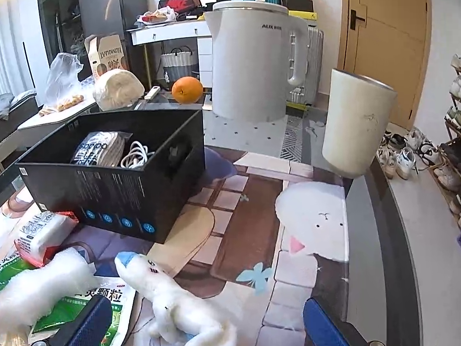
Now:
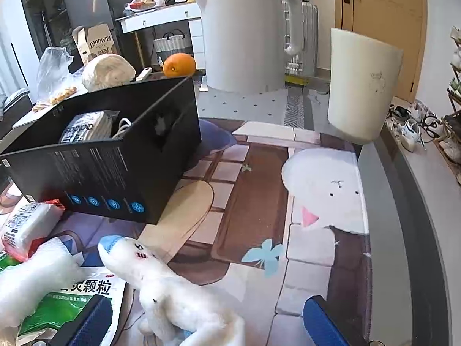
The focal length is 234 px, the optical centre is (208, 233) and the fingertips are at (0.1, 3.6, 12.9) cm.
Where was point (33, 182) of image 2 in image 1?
[48, 193]
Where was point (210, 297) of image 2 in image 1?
[211, 308]
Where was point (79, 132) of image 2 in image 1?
[94, 150]
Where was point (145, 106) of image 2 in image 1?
[161, 136]
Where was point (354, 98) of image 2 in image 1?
[347, 137]
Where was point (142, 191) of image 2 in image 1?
[154, 214]
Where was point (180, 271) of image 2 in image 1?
[184, 285]
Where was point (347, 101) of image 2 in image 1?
[340, 139]
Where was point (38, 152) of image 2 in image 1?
[58, 168]
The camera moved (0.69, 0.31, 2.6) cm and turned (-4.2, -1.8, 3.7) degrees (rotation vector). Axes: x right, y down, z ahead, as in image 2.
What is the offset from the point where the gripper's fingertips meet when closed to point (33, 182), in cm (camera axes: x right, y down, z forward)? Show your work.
Match in image 1: (48, 193)
Lens distortion: too large to triangulate
Estimated depth ~ 17.0 cm
Right of the camera ~ -16.4 cm
Down from the camera ~ -4.8 cm
Offset = (right, down, depth) - fingertips = (-16.4, -4.8, 17.0) - (0.1, 3.6, 12.9) = (-16.5, -8.4, 4.1) cm
Between the fingers? no
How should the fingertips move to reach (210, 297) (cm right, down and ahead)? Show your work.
Match in image 1: (211, 308)
Lens distortion: small
Corrected for the turn = (211, 308) rotated by (4.2, 1.8, -3.7) degrees = (222, 289)
Shift in x = 222 - 210 = 12 px
Pixels from centre = 222 - 208 = 14 px
Depth = (focal length * move right - pixels from centre * move ahead) / shift = (234 * 0.69 - 14 * 2.6) / 12 = (161.46 - 36.4) / 12 = 125.06 / 12 = 10.4 cm
Right of the camera = (x - centre x) * depth / focal length = (210 - 208) * 10.4 / 234 = 0.1 cm
Down from the camera = (y - centre y) * depth / focal length = (297 - 233) * 10.4 / 234 = 2.8 cm
Offset = (right, down, depth) - fingertips = (0.1, 2.8, 10.4) - (0.1, 3.6, 12.9) = (0.0, -0.8, -2.5) cm
Between the fingers? maybe
